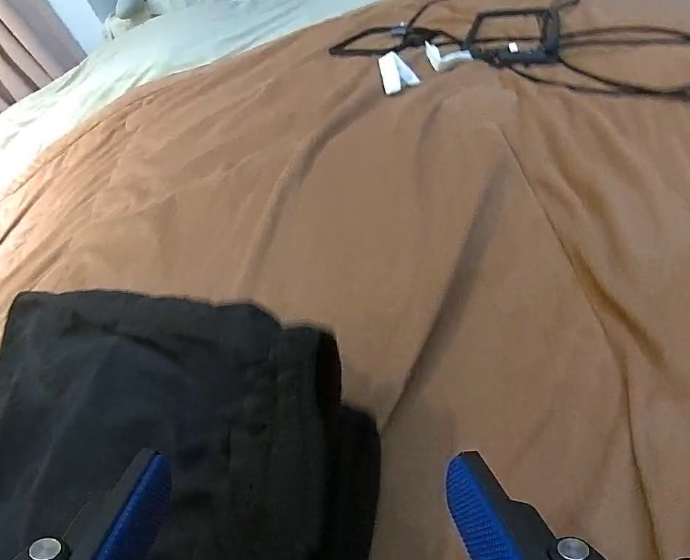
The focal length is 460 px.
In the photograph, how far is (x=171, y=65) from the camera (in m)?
0.65

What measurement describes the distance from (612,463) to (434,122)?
24.3cm

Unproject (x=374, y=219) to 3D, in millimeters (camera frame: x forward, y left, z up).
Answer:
(263, -17, 33)

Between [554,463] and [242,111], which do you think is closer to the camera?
[554,463]

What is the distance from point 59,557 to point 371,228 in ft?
0.74

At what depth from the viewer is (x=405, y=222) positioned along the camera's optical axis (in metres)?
0.25

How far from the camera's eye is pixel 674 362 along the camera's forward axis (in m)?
0.16

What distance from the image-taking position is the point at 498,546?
0.07 meters

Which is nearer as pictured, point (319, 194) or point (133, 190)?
point (319, 194)

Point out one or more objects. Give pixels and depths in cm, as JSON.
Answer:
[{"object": "orange-brown bedspread", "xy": [574, 298], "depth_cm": 19.1}]

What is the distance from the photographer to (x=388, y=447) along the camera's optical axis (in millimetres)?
177

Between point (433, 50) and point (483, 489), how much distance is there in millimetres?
396

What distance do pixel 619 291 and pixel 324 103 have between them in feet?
0.94

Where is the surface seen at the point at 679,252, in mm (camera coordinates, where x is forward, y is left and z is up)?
(187, -161, 18)

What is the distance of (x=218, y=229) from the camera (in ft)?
1.02

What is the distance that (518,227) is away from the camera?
0.744ft

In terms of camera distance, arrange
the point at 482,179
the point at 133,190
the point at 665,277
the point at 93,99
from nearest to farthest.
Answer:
1. the point at 665,277
2. the point at 482,179
3. the point at 133,190
4. the point at 93,99

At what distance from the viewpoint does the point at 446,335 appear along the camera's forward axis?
0.661 ft
